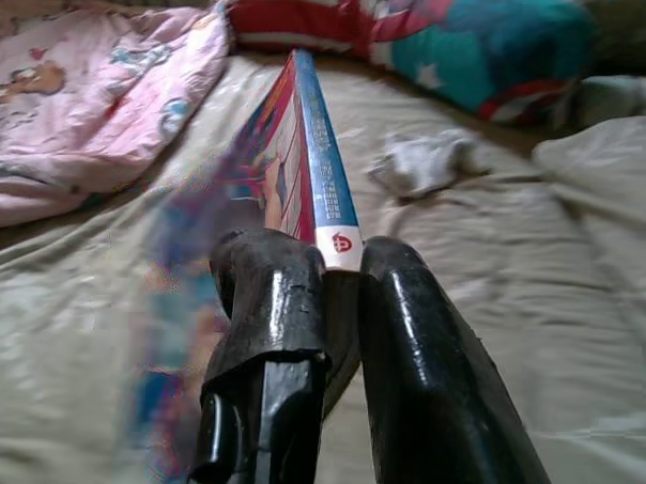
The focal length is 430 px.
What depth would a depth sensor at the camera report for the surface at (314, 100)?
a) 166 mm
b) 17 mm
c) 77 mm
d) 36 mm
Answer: a) 166 mm
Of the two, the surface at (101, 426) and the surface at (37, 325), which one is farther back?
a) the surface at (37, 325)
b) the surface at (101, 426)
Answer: a) the surface at (37, 325)
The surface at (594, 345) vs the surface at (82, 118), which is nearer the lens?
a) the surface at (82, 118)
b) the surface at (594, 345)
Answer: b) the surface at (594, 345)
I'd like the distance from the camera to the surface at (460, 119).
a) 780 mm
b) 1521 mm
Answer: a) 780 mm
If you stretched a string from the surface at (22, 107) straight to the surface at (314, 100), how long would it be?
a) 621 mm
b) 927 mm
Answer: b) 927 mm
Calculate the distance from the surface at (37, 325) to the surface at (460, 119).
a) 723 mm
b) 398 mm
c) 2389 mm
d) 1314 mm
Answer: a) 723 mm
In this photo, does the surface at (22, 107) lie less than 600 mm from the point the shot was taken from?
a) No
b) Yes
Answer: a) No
